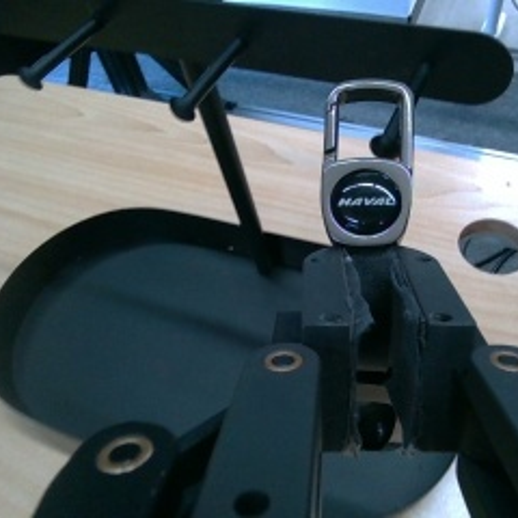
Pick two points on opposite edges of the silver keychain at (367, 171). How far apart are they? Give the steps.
Real span ≈ 4.3 cm
Endpoints: (367, 80), (367, 244)
Span in the image = 244 - 80 = 164 px
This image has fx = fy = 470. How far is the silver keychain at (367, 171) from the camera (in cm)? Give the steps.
Depth = focal length × real span / span in the image = 470 × 4.3 / 164 = 12.3 cm
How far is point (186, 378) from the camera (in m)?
0.285
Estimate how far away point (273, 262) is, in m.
0.324
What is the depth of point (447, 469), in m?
0.244
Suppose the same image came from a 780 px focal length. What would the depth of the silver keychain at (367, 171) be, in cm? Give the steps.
Depth = focal length × real span / span in the image = 780 × 4.3 / 164 = 20.5 cm
